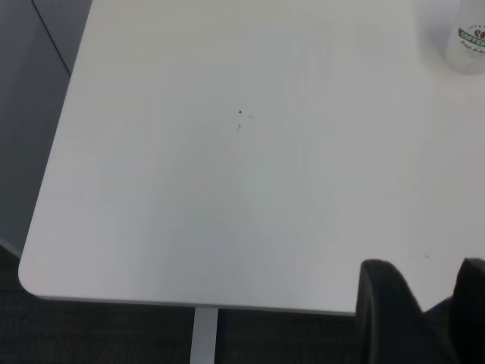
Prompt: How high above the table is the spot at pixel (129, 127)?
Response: roughly 0.0 cm

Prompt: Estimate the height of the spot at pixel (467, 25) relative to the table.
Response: roughly 6.5 cm

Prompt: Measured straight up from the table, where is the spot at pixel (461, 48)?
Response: roughly 3.1 cm

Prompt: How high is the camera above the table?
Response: roughly 46.5 cm

